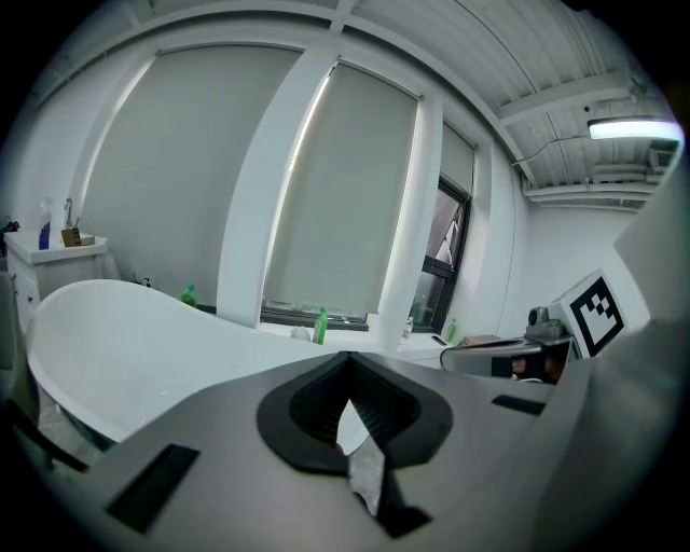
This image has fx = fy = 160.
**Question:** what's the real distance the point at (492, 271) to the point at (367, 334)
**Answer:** approx. 126.3cm

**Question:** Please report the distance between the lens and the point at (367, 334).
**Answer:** approx. 113.7cm

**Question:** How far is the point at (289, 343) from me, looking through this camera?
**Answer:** approx. 68.2cm

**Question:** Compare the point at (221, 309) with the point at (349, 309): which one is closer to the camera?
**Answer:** the point at (221, 309)

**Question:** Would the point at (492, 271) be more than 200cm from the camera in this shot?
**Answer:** no

